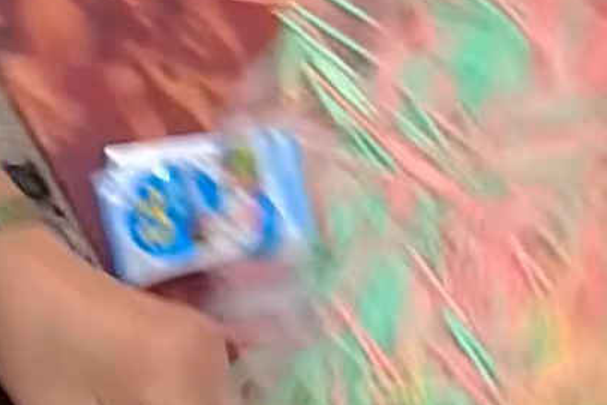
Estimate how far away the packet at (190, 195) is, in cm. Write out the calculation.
Edge pixels: (101, 222), (307, 184)
Real size ~ 12.0 cm
Size in the image = sqrt((307 - 101)**2 + (222 - 184)**2) = 209 px
Focal length ~ 850 px
Distance from the camera = focal length * real size / size in the image = 850 * 12.0 / 209 = 48.8 cm
